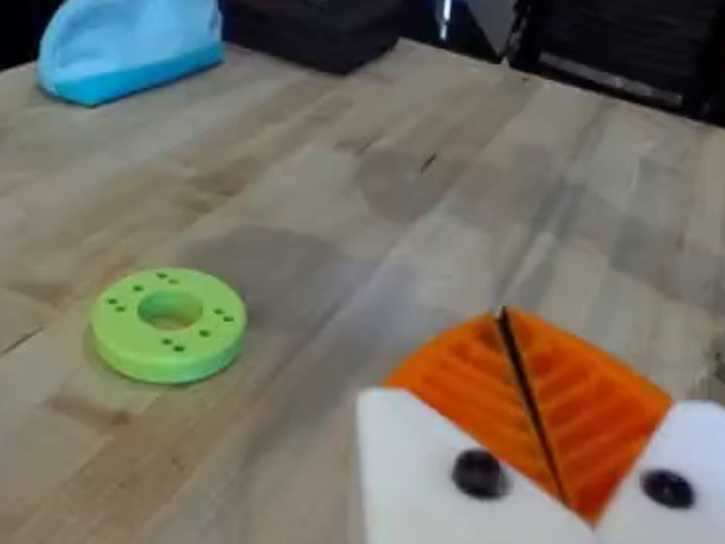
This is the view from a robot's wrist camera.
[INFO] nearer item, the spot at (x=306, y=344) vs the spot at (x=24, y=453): The spot at (x=24, y=453)
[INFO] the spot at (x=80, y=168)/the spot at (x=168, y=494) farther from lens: The spot at (x=80, y=168)
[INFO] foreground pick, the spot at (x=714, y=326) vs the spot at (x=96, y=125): The spot at (x=714, y=326)
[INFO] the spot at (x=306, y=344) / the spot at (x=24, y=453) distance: 0.170 meters
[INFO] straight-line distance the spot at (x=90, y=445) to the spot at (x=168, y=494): 0.050 meters
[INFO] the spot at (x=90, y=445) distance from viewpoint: 0.343 meters
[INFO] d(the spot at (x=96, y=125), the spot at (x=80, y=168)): 0.082 meters
